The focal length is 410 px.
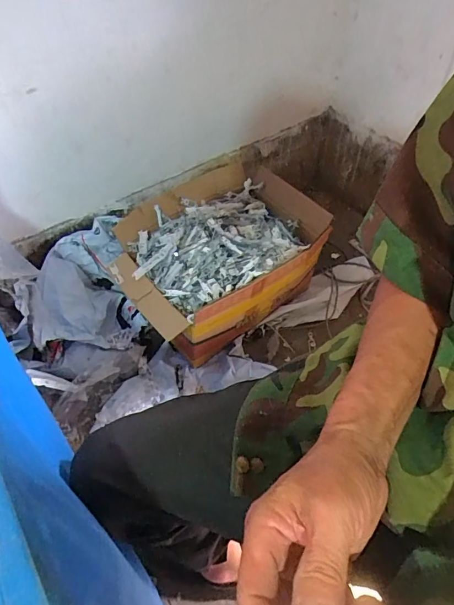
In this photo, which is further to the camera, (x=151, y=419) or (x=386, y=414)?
(x=151, y=419)

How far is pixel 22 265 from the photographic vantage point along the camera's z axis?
87.2cm

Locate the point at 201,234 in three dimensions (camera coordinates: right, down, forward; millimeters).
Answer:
(-62, -164, 996)

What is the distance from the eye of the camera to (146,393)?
985 millimetres

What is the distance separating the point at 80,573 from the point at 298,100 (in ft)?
4.414

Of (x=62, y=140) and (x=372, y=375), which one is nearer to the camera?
(x=372, y=375)

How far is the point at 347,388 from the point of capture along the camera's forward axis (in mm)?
313

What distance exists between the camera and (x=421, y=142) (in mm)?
325

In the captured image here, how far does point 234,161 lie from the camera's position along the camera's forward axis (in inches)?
45.53

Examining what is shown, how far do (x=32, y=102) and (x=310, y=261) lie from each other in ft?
2.255

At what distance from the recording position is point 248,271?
3.094ft

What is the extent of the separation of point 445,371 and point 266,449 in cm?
18.7

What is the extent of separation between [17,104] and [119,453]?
69.4cm

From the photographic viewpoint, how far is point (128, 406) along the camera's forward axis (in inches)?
37.08

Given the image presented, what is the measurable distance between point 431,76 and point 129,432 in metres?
1.086

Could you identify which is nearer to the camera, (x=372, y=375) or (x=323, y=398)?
(x=372, y=375)

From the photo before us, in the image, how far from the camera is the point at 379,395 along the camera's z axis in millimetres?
302

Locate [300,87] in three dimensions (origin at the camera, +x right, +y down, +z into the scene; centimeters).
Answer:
(22.5, -65.6, 126.3)

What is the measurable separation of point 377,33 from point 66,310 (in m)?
1.075

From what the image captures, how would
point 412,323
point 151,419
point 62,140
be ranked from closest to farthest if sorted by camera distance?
1. point 412,323
2. point 151,419
3. point 62,140

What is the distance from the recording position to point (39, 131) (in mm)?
871

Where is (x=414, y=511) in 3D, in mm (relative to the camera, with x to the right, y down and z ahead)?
(143, 159, 316)

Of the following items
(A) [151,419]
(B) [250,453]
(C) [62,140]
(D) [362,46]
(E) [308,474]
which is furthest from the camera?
(D) [362,46]
